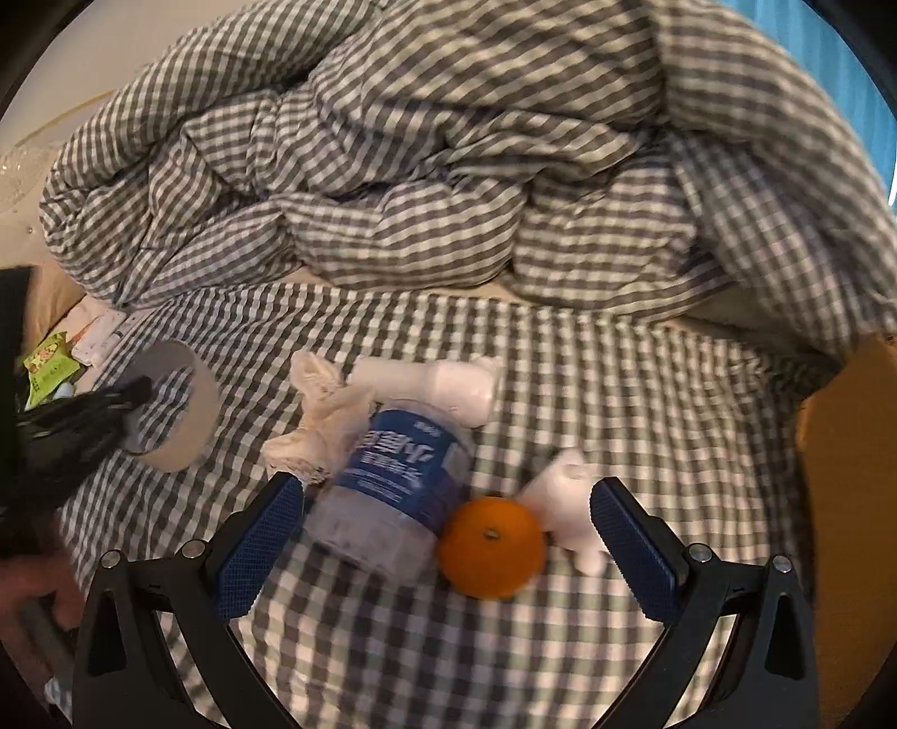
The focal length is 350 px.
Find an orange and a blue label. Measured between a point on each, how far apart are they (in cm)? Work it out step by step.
Orange: pixel (490, 550), depth ≈ 14.8 cm
Blue label: pixel (406, 461), depth ≈ 15.9 cm
Offset in the image plane ≈ 5.8 cm
Depth offset = 15.9 - 14.8 = 1.1 cm
Distance = sqrt(offset in the image plane^2 + depth offset^2) = sqrt(5.8^2 + 1.1^2) = 5.9 cm
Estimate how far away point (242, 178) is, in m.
0.320
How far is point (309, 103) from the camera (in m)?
0.260
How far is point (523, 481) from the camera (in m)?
0.210
